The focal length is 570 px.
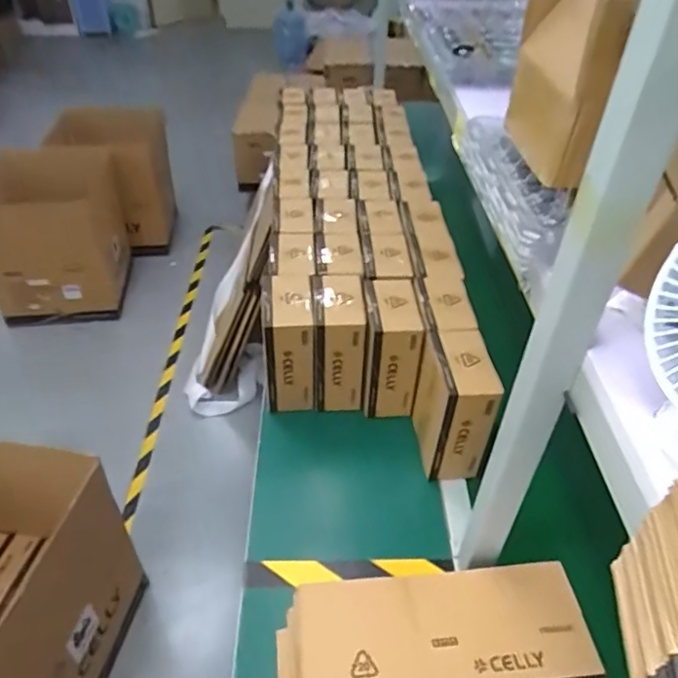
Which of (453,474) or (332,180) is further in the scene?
(332,180)

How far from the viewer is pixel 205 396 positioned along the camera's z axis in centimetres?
221.9

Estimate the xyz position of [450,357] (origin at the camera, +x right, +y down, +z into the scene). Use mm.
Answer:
(166, 28, 851)

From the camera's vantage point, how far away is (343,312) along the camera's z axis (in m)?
0.968

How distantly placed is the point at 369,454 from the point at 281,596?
367mm

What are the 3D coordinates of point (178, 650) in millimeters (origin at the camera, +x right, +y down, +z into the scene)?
(-421, 818, 1498)

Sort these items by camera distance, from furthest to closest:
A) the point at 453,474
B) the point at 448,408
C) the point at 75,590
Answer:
1. the point at 75,590
2. the point at 453,474
3. the point at 448,408

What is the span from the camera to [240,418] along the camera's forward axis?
2182 mm

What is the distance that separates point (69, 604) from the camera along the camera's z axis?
1.213 meters

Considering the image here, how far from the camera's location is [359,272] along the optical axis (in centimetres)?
105.4

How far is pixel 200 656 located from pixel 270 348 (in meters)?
0.997

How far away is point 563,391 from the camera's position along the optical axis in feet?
1.769

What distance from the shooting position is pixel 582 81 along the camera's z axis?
0.557 meters

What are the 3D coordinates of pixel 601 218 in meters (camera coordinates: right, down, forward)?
(0.192, -0.088, 0.419)

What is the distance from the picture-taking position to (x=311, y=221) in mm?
1245

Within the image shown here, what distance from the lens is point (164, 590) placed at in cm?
161.8

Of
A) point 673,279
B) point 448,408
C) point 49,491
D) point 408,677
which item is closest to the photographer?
point 673,279

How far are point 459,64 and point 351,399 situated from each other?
66.7 cm

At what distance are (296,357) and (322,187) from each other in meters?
0.515

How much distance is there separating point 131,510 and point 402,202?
1246 millimetres

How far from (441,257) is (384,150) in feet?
1.790

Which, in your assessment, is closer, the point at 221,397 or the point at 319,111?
the point at 319,111

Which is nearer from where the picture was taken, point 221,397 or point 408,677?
point 408,677
